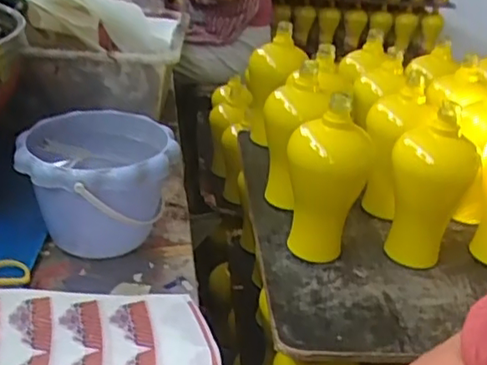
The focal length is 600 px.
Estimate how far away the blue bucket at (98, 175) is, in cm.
61.8
